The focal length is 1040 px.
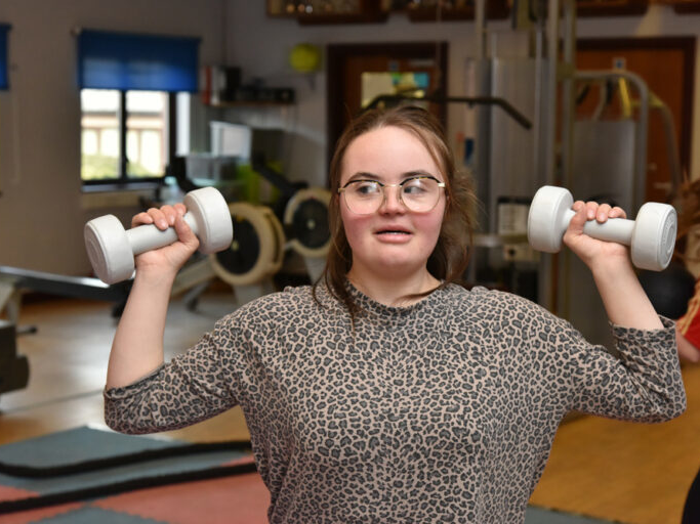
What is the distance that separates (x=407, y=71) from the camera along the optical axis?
898 centimetres

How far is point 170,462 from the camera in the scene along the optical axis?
14.1 feet

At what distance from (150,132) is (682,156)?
4.53 meters

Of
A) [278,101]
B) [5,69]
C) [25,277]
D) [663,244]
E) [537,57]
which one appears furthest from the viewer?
[278,101]

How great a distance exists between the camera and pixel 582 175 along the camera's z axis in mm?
5705

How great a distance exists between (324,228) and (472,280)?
2.51 meters

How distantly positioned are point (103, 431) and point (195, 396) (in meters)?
3.46

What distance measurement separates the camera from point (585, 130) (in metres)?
5.68

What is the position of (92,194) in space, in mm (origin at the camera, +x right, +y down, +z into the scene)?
(-2118, -553, 8522)

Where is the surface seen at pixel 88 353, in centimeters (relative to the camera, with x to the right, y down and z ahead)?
(-159, 56, 630)

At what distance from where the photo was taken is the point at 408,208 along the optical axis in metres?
1.41

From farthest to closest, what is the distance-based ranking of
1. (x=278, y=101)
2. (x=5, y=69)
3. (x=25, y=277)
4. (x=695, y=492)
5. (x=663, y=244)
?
1. (x=278, y=101)
2. (x=5, y=69)
3. (x=25, y=277)
4. (x=695, y=492)
5. (x=663, y=244)

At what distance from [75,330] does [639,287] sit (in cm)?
604

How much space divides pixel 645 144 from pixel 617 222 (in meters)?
4.24

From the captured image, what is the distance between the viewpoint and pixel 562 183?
199 inches

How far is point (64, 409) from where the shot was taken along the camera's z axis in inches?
199

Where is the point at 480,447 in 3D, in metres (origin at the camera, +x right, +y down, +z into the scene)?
(0.17, 0.24, 1.36)

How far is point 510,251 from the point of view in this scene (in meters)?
4.99

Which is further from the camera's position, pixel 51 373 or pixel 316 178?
pixel 316 178

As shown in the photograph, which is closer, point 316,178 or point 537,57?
point 537,57

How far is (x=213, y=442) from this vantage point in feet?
14.5

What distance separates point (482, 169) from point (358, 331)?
12.4 ft
